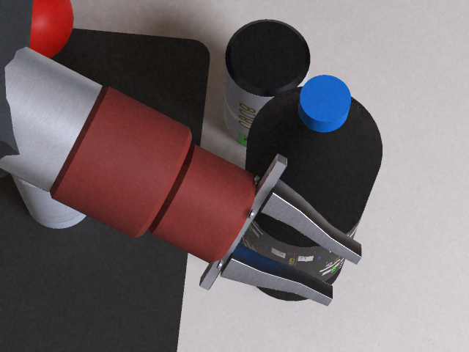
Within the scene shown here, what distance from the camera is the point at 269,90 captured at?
34.98 inches

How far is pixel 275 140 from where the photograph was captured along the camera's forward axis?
0.723 meters

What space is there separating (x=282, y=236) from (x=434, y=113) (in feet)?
0.903

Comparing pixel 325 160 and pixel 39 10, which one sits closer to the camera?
pixel 325 160

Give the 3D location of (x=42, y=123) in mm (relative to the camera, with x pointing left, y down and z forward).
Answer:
(92, -25, 555)

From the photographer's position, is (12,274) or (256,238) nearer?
(256,238)

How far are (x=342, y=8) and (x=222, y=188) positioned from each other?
1.674ft

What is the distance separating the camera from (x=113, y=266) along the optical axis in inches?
37.94

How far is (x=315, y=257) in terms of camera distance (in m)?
0.839

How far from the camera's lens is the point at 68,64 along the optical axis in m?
1.026

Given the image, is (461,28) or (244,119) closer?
(244,119)

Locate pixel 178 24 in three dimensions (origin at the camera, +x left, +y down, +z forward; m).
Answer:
(0.050, -0.135, 1.042)

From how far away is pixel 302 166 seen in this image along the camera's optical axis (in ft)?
2.346

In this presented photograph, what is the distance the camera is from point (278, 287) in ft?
1.997

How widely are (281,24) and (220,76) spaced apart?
0.131 metres

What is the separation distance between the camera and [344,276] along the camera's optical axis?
0.965 m

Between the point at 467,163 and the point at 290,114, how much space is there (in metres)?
0.336
